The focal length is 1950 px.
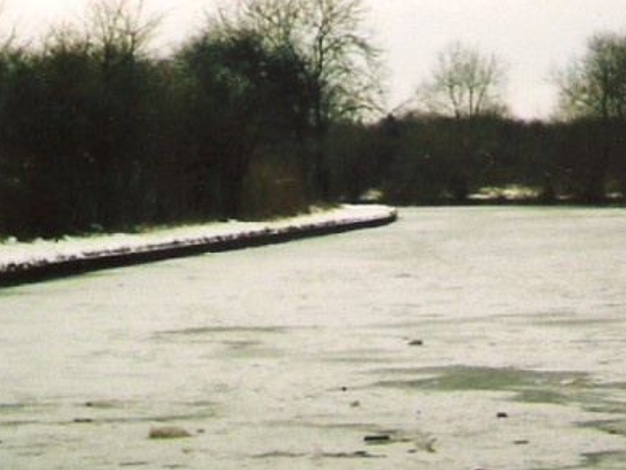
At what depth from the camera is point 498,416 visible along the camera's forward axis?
433 inches

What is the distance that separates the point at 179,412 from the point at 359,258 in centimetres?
2319

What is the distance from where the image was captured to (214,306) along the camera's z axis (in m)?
21.2

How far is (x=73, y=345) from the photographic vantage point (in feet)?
53.2

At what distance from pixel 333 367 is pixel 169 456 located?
458cm

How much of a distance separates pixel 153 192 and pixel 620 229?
14.3m

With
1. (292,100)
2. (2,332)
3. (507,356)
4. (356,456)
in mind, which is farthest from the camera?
(292,100)

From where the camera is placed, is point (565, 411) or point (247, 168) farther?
point (247, 168)

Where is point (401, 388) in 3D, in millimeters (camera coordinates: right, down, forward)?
(570, 991, 12579)

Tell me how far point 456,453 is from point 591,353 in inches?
222

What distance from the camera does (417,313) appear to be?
20.0m

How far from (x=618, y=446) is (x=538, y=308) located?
428 inches

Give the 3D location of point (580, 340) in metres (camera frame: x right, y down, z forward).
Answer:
(2.23, 0.88, 16.24)

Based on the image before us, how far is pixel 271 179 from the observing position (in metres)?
55.0

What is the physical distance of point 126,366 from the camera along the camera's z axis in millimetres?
14350

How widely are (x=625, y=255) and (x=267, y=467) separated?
26.3 meters

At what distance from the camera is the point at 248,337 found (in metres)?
17.0

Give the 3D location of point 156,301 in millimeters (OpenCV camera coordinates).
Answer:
(-1750, 753, 22102)

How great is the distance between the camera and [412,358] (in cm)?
1471

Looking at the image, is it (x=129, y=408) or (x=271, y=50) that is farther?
(x=271, y=50)

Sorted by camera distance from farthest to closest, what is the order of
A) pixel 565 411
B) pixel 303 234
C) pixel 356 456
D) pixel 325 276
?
pixel 303 234 → pixel 325 276 → pixel 565 411 → pixel 356 456

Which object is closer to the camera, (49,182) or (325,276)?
(325,276)

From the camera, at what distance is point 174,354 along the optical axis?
15.3 m
